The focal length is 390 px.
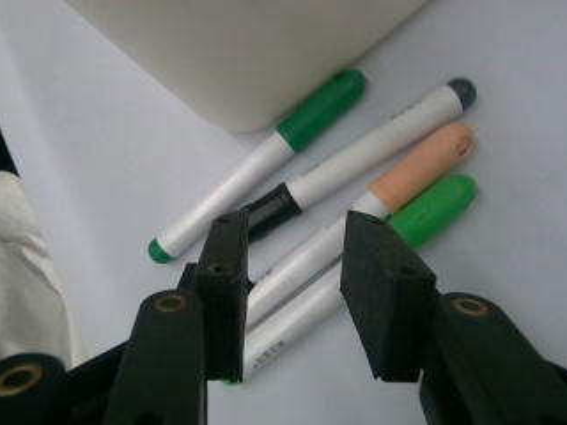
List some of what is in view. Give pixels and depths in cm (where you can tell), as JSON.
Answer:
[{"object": "peach-capped marker", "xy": [380, 208]}, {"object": "dark-green-capped marker", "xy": [300, 119], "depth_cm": 18.2}]

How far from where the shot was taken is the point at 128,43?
12.1cm

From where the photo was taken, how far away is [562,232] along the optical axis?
6.18 inches

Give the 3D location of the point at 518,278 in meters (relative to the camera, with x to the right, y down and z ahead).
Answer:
(0.092, 0.026, 0.158)

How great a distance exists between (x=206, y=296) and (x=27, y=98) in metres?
0.265

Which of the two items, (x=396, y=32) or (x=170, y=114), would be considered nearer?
(x=396, y=32)

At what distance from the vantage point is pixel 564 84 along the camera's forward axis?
0.550 ft

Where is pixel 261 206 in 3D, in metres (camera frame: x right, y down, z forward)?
(-0.011, -0.003, 0.178)

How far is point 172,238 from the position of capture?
0.620 ft

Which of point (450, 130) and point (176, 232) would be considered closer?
point (450, 130)

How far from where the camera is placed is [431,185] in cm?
16.7

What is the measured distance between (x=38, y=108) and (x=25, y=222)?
0.462 feet

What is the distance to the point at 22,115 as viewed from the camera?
25.5 centimetres

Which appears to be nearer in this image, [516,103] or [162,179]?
[516,103]

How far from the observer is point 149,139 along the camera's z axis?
22.2cm

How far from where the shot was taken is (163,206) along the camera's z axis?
0.687 ft

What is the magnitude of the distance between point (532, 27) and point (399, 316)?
16.8 centimetres

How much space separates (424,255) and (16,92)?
287 mm
